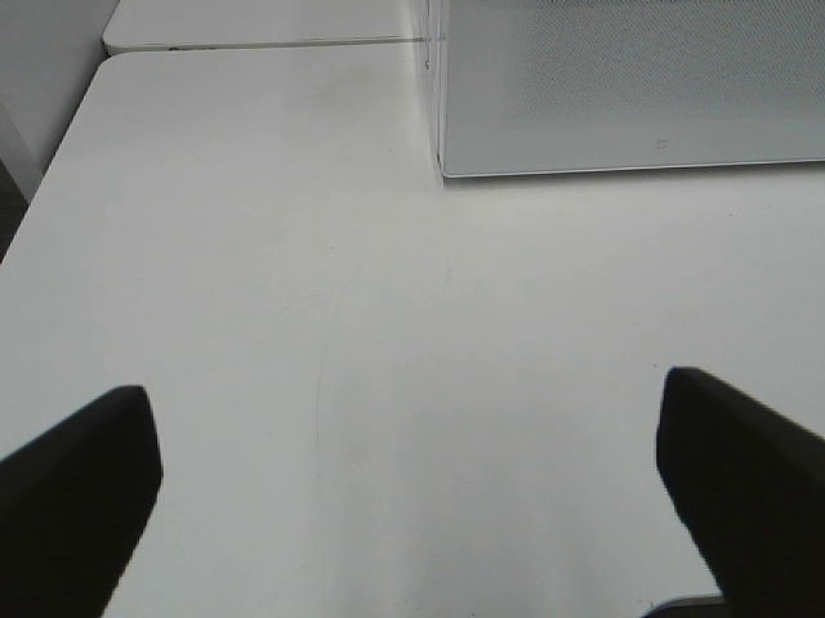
lateral correction for the microwave at (632, 90): right
the microwave at (632, 90) vertical misalignment, end effector frame (centimetres; use signs: + is down): -3.9
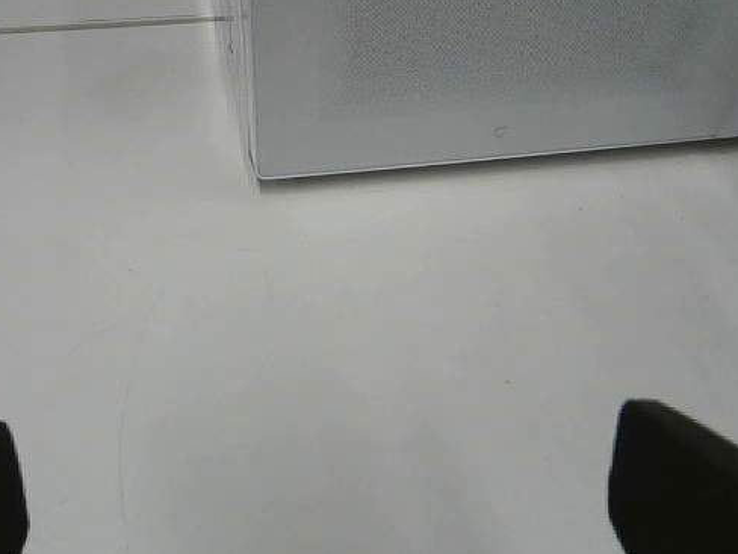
lateral correction for the microwave at (504, 59): right
the microwave at (504, 59) vertical misalignment, end effector frame (centimetres; count down as positive): -4.5
